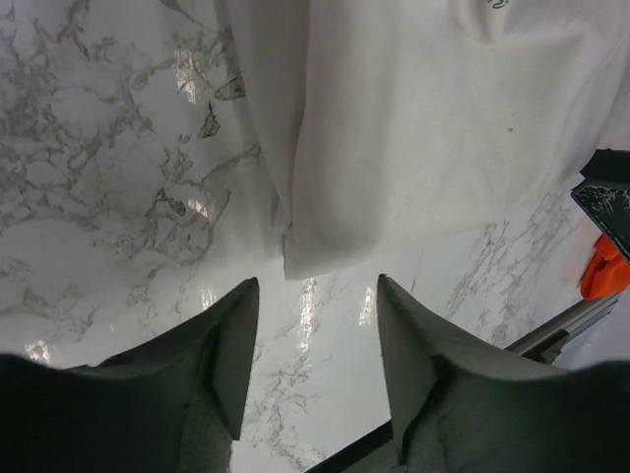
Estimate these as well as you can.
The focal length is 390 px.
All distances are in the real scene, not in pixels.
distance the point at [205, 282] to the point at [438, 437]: 11.4 centimeters
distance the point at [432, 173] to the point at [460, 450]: 10.6 centimeters
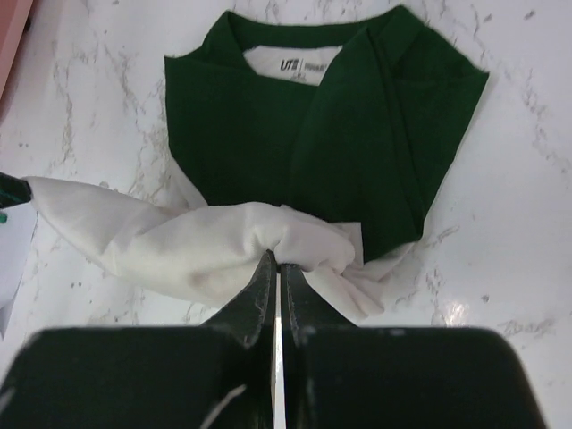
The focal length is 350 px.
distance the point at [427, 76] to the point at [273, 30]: 15.7 centimeters
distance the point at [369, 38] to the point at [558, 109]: 15.1 centimeters
